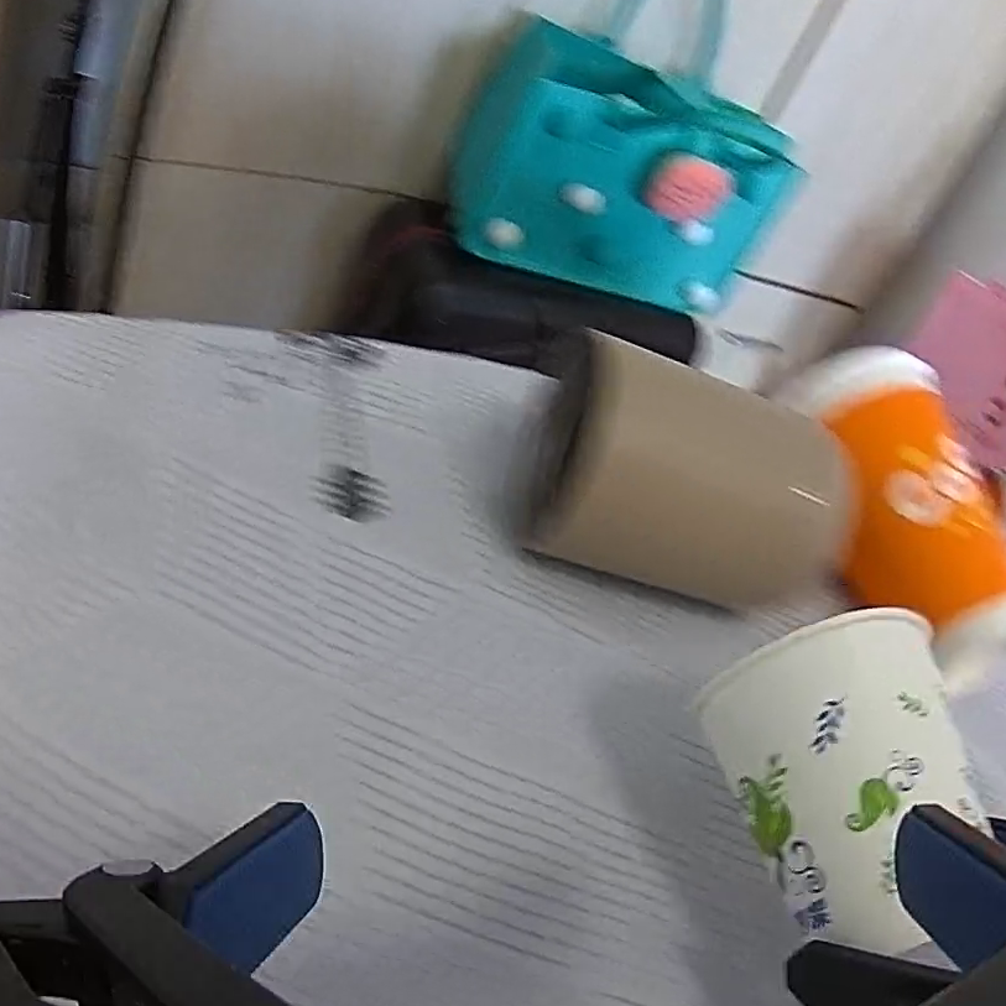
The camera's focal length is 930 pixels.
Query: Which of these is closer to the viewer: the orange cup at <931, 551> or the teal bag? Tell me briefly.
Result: The orange cup, it seems.
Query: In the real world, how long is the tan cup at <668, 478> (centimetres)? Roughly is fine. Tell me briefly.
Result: Around 11 centimeters, longest side.
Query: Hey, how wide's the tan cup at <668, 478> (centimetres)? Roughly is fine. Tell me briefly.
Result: Somewhere near 7 centimeters.
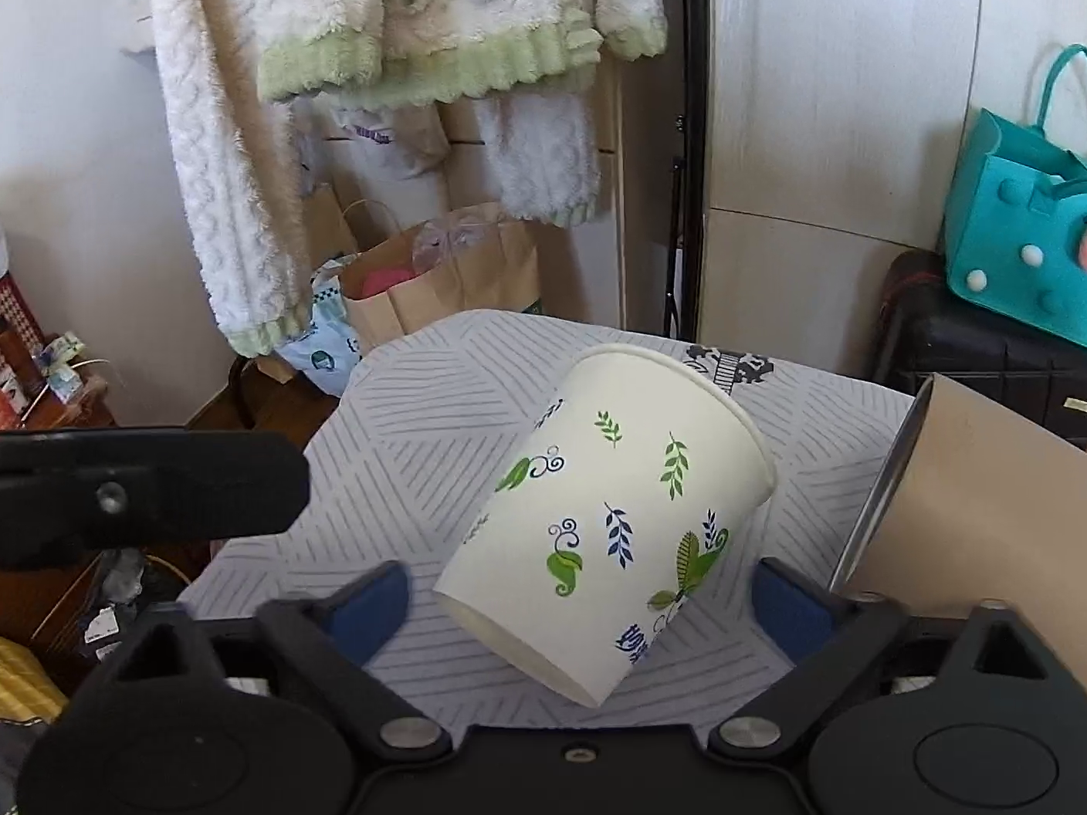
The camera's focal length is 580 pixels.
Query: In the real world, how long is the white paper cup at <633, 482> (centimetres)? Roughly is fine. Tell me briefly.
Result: Around 8 centimeters, longest side.
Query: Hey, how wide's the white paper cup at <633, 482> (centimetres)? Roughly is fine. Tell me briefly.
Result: Somewhere near 6 centimeters.
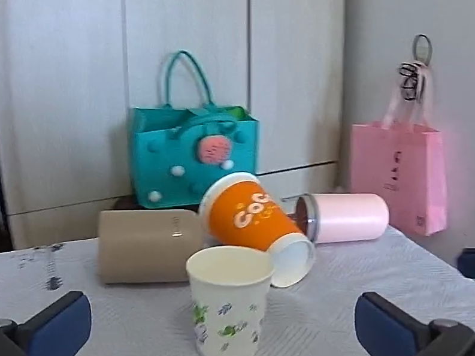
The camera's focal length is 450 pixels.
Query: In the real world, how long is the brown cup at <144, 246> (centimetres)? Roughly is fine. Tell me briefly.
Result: Around 10 centimeters, longest side.
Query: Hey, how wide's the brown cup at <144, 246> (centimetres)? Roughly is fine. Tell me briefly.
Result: Somewhere near 7 centimeters.
